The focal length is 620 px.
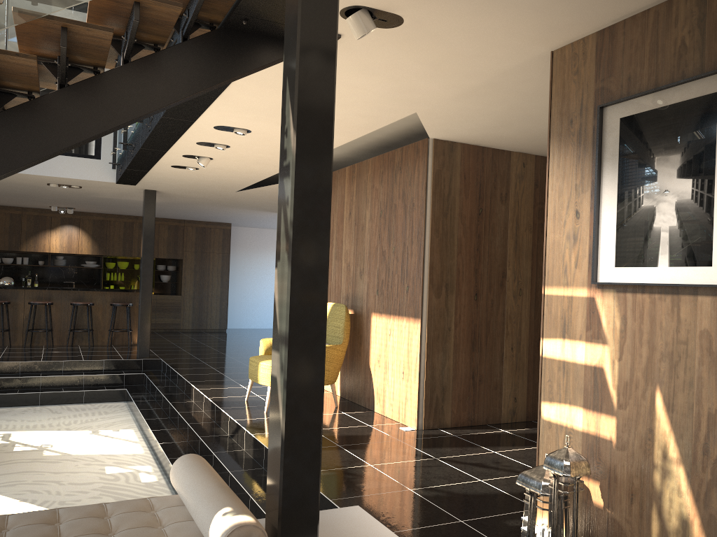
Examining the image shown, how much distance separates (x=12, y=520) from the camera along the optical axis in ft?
8.34

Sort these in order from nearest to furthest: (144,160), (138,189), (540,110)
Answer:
1. (540,110)
2. (144,160)
3. (138,189)

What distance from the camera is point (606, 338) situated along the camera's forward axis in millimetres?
3105

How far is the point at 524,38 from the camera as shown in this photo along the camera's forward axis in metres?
3.37

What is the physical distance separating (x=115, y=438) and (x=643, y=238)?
620 centimetres

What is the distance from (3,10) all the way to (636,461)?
3.35 m

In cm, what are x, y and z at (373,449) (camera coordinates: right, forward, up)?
(12, 499, -139)

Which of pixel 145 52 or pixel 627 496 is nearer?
pixel 627 496

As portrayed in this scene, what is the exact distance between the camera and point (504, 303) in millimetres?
6105

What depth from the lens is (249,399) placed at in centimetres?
684

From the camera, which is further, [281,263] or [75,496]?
[75,496]

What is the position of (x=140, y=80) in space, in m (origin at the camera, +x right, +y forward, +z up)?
(-1.10, 3.14, 0.99)

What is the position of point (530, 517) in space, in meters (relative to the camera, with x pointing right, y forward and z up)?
(0.88, 3.17, -1.23)

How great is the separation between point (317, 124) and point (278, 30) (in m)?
1.10

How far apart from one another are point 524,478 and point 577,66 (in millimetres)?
2204

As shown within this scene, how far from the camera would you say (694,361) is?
2672 mm

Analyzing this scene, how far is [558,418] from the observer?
3.38m

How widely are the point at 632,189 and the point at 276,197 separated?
7837 millimetres

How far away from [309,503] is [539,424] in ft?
5.16

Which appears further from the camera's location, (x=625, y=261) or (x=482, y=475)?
(x=482, y=475)

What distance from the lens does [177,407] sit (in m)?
7.11

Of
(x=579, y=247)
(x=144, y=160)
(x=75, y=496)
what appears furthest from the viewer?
(x=144, y=160)

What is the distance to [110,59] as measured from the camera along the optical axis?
3491 millimetres
